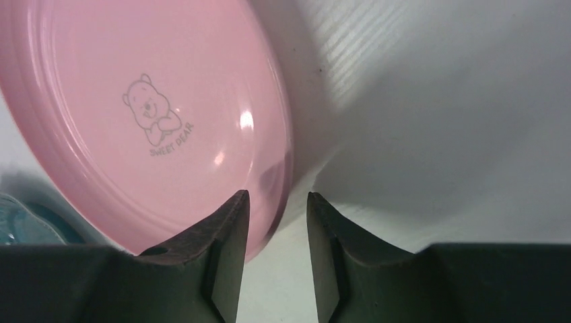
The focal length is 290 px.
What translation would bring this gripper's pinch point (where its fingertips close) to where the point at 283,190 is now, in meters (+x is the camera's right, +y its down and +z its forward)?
(0.003, -0.003, 0.002)

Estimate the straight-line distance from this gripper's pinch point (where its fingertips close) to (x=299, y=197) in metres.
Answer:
0.015

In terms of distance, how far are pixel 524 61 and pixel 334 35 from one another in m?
0.066

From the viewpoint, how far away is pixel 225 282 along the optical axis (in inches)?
3.43

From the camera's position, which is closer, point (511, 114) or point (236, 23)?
point (511, 114)

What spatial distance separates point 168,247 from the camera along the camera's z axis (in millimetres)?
76

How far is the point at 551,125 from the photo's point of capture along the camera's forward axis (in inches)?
3.98

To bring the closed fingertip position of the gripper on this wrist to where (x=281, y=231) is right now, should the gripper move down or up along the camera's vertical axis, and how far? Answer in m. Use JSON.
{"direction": "down", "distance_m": 0.024}

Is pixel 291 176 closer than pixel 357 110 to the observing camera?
No

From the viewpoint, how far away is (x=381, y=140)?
5.03 inches

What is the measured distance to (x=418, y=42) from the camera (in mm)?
107

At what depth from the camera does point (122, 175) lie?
8.10 inches

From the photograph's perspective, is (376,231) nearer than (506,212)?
No

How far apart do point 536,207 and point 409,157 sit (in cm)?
5.1

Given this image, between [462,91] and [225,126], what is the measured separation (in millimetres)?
107

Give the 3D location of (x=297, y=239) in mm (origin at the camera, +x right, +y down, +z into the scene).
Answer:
(8, 46, 172)

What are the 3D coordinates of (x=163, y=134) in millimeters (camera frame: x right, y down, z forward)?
(-71, -16, 174)

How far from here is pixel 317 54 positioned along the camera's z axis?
0.403ft

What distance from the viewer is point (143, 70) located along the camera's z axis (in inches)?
6.25

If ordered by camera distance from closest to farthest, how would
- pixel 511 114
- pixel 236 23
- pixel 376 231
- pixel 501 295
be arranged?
1. pixel 501 295
2. pixel 511 114
3. pixel 236 23
4. pixel 376 231

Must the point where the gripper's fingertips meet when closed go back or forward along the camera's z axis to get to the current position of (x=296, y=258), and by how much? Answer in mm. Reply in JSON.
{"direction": "forward", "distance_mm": 30}

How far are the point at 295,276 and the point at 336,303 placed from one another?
119mm

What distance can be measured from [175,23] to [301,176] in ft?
0.316

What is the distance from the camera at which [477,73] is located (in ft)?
0.339

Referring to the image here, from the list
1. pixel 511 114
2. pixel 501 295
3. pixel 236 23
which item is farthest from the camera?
pixel 236 23

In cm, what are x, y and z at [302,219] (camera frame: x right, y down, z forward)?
(1.1, 3.2, 16.4)

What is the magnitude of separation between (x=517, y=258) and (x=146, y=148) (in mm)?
191
